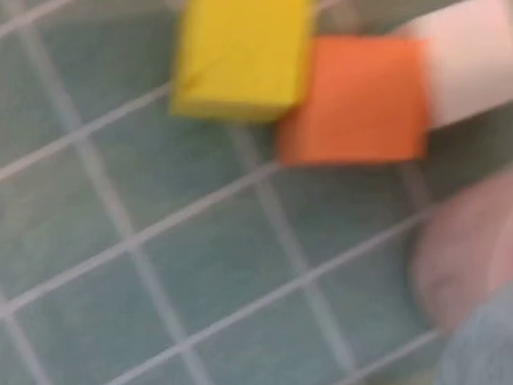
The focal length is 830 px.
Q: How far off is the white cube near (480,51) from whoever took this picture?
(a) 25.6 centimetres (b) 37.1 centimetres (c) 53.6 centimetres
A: (a)
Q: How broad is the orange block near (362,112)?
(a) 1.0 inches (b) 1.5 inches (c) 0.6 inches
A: (b)
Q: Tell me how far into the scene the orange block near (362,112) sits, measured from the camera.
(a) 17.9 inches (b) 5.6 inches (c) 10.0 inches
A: (c)
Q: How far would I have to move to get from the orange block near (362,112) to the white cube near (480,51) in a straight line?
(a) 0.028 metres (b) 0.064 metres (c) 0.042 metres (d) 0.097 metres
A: (c)
